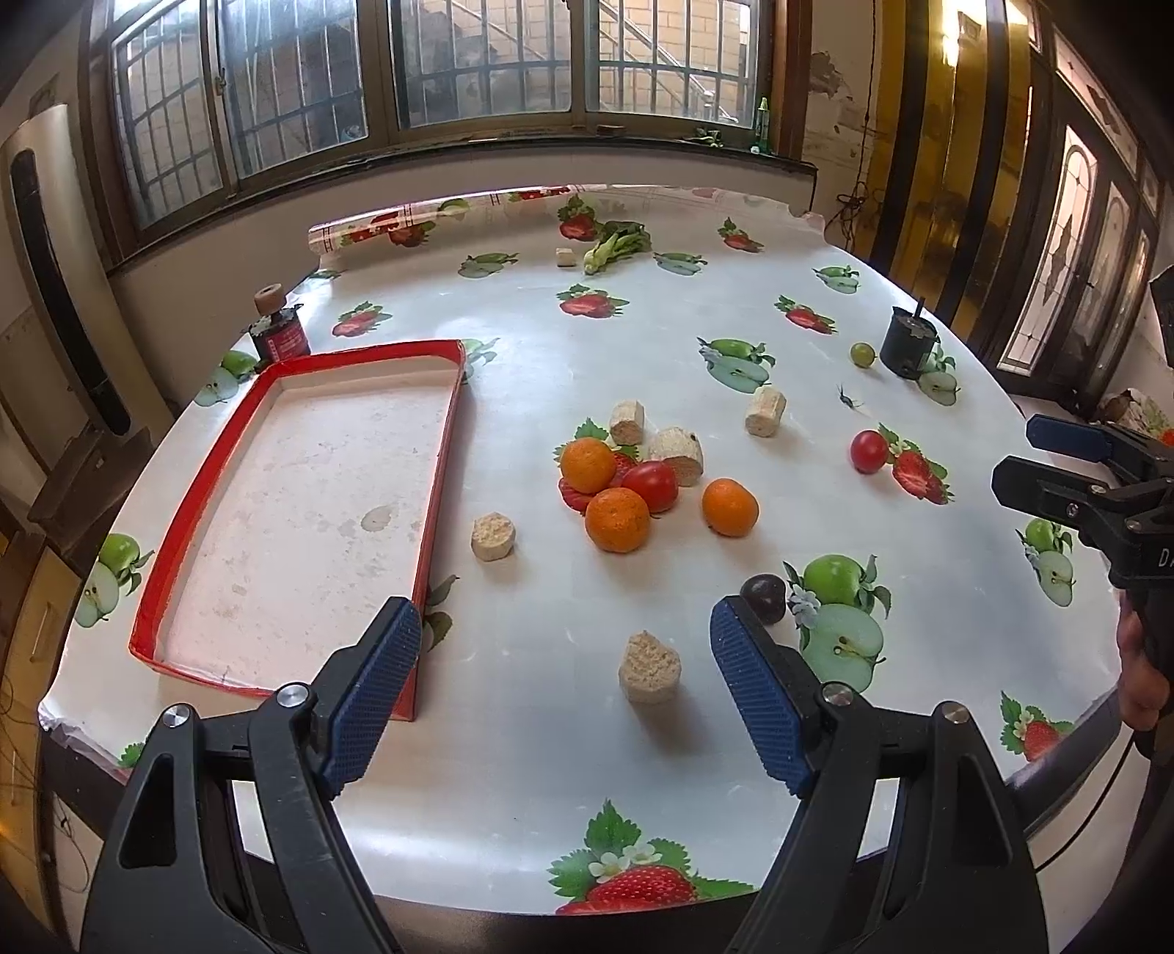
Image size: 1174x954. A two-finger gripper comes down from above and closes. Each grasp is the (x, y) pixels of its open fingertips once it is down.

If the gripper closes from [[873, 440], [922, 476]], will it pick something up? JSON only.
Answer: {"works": false, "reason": "misses"}

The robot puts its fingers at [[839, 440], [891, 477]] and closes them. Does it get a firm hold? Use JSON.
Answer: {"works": true}

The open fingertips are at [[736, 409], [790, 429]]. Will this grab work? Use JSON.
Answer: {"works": true}

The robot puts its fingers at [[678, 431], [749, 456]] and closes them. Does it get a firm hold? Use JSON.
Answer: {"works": false, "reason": "misses"}

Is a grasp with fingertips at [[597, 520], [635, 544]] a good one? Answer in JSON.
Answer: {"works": false, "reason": "too_narrow"}

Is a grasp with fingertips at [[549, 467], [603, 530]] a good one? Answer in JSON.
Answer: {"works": false, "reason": "finger_hits_object"}

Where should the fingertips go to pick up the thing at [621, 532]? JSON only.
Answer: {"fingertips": [[567, 525], [664, 538]]}

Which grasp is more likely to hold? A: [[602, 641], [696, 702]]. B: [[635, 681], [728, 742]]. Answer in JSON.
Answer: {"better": "A", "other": "finger_hits_object"}

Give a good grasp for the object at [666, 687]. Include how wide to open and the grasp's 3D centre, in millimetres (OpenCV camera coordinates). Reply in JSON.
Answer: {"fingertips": [[597, 659], [690, 700]], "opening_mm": 50, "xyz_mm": [38, 95, 200]}

